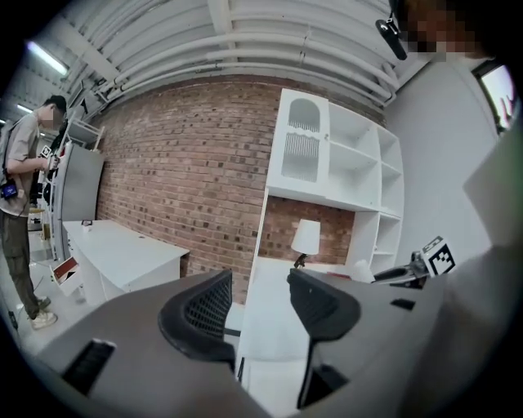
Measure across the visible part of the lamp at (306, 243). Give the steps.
Physical size ≈ 14.7 cm
Edges: (292, 242), (319, 245)
Size in the image = √((319 − 292)² + (245 − 242)²) = 27 px
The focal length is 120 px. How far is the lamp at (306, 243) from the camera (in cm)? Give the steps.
Depth = focal length × physical size ÷ size in the image = 120 × 14.7 ÷ 27 = 65.3 cm
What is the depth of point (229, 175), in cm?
90.3
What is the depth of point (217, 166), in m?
0.907
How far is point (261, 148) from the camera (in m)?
0.904
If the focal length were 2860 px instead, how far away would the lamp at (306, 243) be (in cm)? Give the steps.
Depth = focal length × physical size ÷ size in the image = 2860 × 14.7 ÷ 27 = 1557.1 cm
